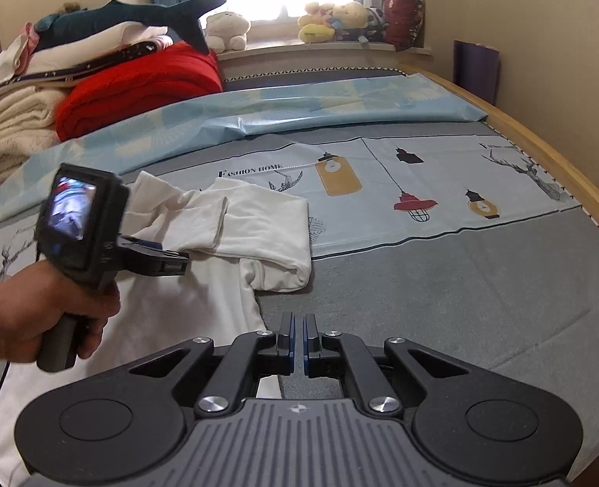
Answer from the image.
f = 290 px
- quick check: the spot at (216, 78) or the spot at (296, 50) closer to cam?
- It looks like the spot at (216, 78) is nearer.
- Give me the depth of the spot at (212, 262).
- The spot at (212, 262) sits about 36.9 cm away.
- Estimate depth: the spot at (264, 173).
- 52.9 cm from the camera.
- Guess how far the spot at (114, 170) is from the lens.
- Around 61.7 cm.
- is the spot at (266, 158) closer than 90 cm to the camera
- Yes.
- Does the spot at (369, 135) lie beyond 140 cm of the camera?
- No.
